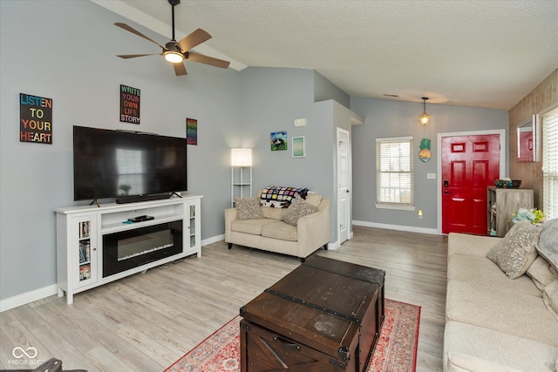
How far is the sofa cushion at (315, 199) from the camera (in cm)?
428.1
